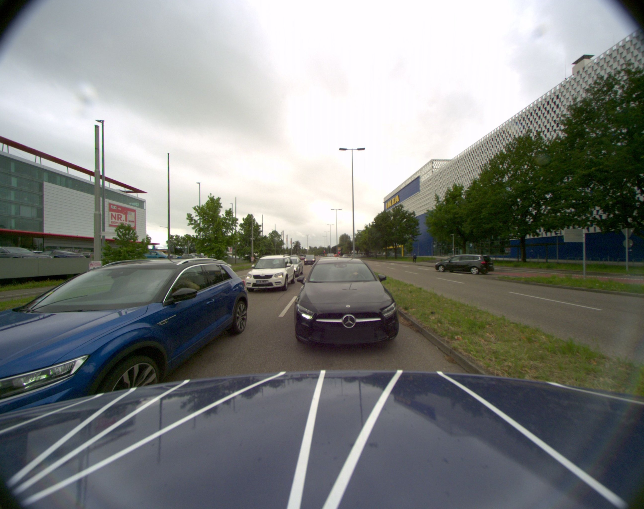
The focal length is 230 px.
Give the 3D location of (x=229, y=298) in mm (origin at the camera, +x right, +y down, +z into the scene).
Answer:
(-1729, 814, 4250)

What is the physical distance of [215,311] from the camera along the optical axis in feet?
12.0

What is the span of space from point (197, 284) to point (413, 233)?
210ft

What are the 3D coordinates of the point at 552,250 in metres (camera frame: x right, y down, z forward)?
(38.44, -0.69, 37.67)

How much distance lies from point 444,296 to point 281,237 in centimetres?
6882

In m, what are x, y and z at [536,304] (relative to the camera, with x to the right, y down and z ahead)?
(6.92, 1.61, 7.28)

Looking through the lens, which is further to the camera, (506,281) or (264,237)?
(264,237)

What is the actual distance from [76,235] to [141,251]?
3037 inches

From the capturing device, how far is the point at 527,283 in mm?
12244

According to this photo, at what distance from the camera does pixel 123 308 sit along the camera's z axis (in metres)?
3.57

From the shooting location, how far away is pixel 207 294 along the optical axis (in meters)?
3.67

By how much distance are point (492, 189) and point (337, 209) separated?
3019cm

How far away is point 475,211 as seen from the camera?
31.0 m

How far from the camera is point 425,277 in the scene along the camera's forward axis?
16469 mm

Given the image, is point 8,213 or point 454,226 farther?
point 8,213

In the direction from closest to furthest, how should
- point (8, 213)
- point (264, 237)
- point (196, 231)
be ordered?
1. point (196, 231)
2. point (264, 237)
3. point (8, 213)

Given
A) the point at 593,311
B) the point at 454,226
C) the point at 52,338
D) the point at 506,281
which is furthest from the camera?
the point at 454,226

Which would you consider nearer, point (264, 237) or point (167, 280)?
point (167, 280)

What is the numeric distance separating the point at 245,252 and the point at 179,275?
4692 centimetres

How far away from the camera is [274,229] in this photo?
75694mm

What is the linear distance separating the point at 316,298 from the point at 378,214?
230ft

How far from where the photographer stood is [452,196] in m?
41.6

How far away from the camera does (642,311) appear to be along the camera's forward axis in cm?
648
